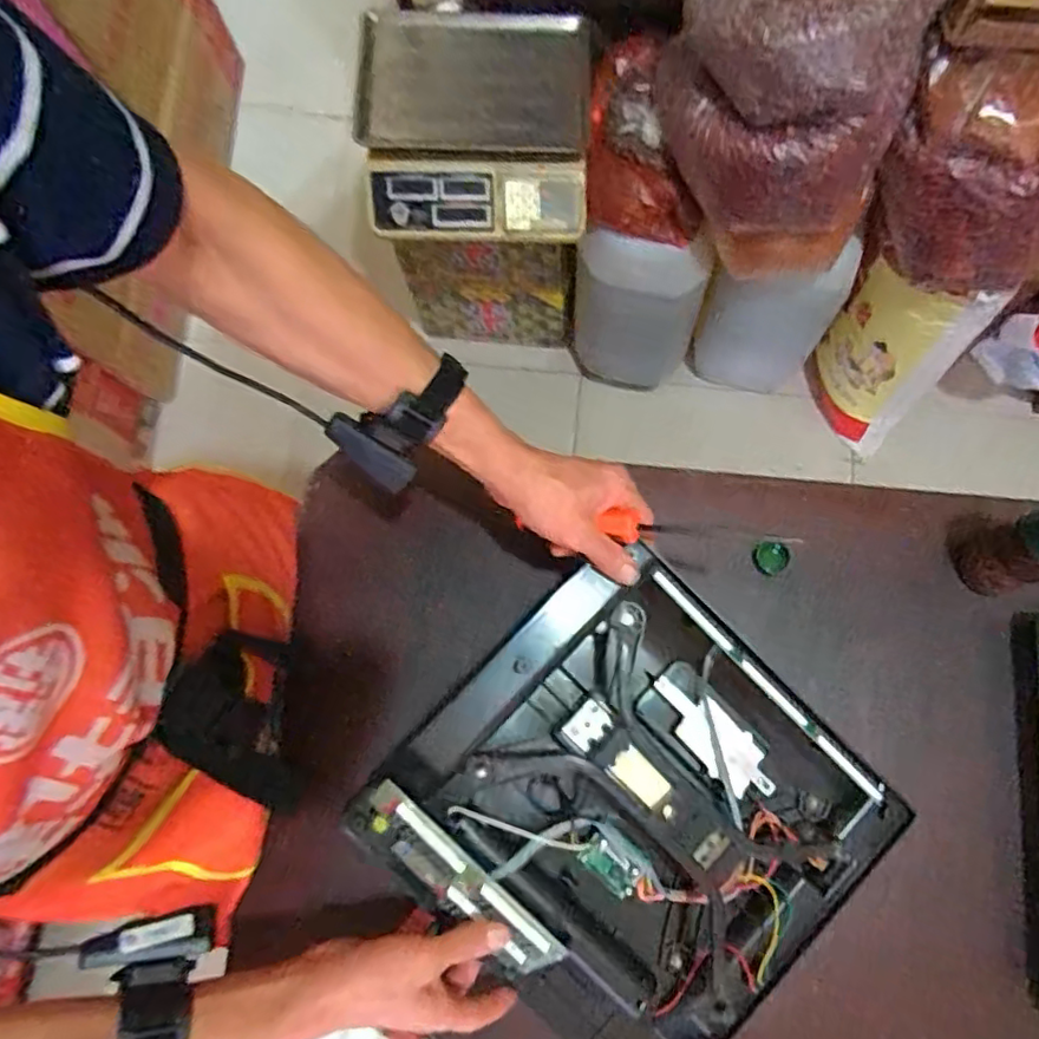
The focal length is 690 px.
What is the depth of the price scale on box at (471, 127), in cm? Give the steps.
Edge pixels: (352, 129), (588, 129)
Real size ~ 34.9 cm
Size in pixels = 588 - 352 = 236 px
Depth = focal length * real size / size in pixels = 690 * 34.9 / 236 = 102.0 cm
